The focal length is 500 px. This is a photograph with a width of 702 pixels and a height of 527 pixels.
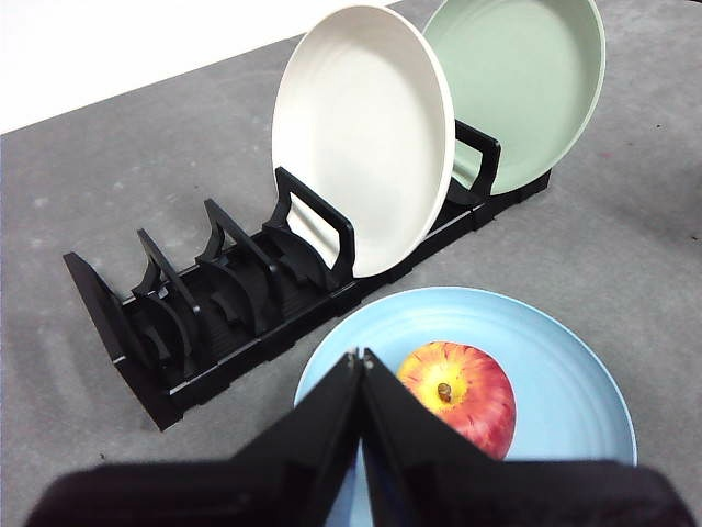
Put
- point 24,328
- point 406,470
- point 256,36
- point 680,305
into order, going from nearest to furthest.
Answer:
point 406,470 → point 680,305 → point 24,328 → point 256,36

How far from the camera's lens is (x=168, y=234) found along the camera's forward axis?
1.601 ft

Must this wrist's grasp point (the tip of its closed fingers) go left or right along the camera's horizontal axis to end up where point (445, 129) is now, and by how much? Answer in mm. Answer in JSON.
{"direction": "right", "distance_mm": 56}

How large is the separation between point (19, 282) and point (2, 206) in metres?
0.140

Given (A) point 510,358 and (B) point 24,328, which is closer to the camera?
(A) point 510,358

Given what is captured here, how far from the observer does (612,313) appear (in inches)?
15.03

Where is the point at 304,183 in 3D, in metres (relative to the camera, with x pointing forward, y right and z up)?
(0.401, -0.044, 0.065)

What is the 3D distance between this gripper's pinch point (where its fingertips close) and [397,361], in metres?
0.234

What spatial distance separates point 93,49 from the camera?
67.6cm

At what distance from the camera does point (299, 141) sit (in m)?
0.443

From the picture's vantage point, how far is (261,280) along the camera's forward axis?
16.31 inches

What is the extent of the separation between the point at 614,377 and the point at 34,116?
0.752 meters

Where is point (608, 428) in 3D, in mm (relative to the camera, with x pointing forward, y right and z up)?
(301, 150, -99)

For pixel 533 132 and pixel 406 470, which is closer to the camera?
pixel 406 470

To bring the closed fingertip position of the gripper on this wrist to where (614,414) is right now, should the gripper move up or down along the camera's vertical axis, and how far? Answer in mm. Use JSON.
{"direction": "down", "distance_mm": 64}

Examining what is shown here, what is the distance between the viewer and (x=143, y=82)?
2.423 feet

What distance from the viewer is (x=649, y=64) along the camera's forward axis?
66.8cm

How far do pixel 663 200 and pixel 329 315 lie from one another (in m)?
0.333

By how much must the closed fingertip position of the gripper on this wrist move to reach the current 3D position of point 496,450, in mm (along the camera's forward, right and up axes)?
(123, 70, -68)

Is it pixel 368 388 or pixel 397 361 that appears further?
pixel 397 361

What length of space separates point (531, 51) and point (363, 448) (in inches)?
17.07

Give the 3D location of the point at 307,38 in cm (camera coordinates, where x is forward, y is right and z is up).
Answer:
(40.2, -4.2, 18.1)

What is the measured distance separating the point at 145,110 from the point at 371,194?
437 mm

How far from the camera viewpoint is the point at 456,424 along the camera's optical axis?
254mm

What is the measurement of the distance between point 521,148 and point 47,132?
23.27 inches

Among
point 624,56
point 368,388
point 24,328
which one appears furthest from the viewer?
point 624,56

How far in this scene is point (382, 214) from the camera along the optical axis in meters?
0.391
